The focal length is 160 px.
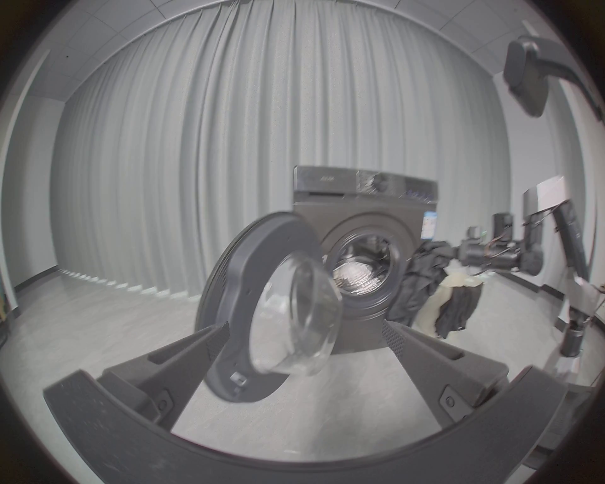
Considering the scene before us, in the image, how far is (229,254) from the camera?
0.716 feet

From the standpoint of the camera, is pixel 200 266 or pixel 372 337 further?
pixel 200 266

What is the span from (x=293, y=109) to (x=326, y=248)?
951 mm

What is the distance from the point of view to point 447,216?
44.76 inches

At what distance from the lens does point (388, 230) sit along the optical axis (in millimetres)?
585

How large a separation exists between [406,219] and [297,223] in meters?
0.474

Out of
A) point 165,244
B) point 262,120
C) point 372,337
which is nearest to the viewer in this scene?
point 372,337

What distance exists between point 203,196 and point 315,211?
0.836 meters

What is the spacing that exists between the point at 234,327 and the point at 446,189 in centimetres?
168.1

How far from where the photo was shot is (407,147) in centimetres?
100.6

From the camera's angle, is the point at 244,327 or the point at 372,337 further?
the point at 372,337

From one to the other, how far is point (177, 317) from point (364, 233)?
1239 mm

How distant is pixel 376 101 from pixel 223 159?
1160 millimetres

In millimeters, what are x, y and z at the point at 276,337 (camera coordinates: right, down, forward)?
(-46, 169, 263)

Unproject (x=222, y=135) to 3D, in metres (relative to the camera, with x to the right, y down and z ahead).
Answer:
(-0.517, -0.694, 0.887)

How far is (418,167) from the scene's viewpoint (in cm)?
103.9

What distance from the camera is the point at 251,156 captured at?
0.947 meters

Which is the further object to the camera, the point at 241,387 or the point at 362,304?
the point at 362,304

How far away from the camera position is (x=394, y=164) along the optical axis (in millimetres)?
1026

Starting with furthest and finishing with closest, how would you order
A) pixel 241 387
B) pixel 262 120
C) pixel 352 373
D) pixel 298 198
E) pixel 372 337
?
pixel 262 120 → pixel 372 337 → pixel 352 373 → pixel 298 198 → pixel 241 387

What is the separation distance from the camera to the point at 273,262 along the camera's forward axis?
0.277 m

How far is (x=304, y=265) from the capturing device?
14.31 inches

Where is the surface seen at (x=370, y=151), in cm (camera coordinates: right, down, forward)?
(47.4, -63.0, 99.8)
